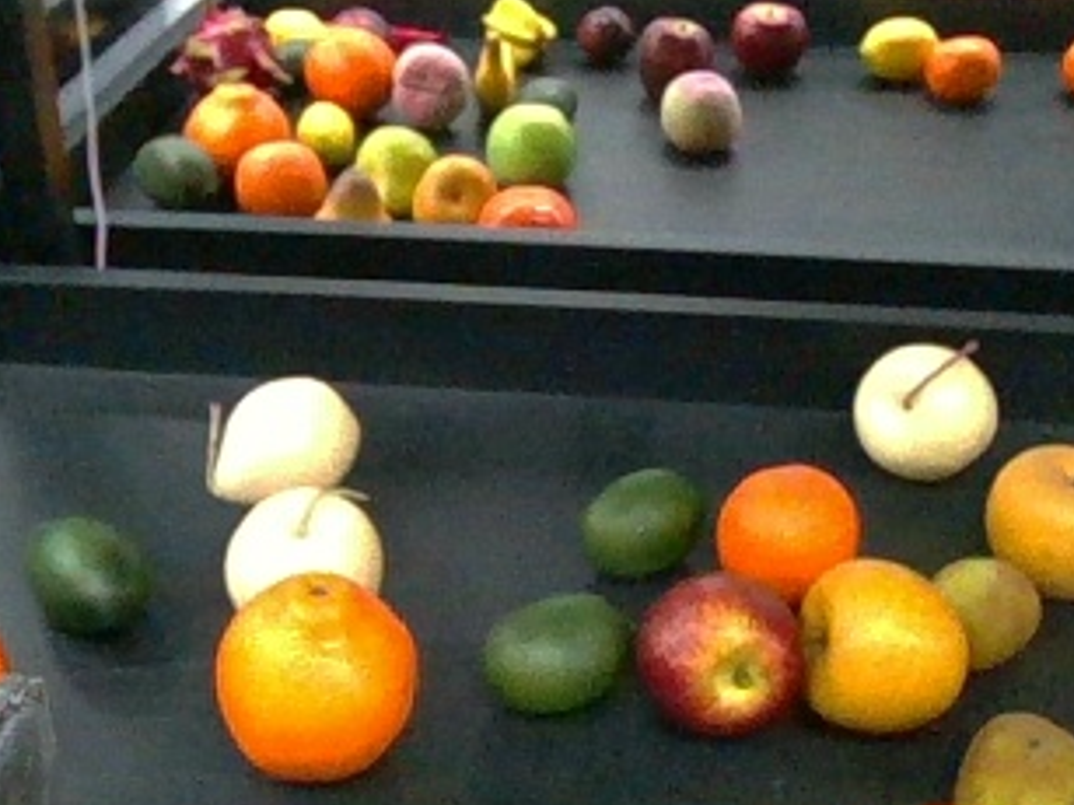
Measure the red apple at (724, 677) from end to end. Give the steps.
Real span ≈ 7.5 cm
Edge pixels: (700, 580), (739, 733)
Apparent span = √((739 - 700)² + (733 - 580)²) = 158 px
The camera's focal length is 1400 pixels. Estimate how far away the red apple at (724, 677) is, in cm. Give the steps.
Depth = focal length · real span / apparent span = 1400 · 7.5 / 158 = 66.5 cm
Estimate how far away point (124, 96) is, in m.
1.374
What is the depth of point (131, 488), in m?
0.901
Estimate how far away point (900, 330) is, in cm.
94.8
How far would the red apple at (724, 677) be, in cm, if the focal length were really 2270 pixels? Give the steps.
Depth = focal length · real span / apparent span = 2270 · 7.5 / 158 = 107.8 cm
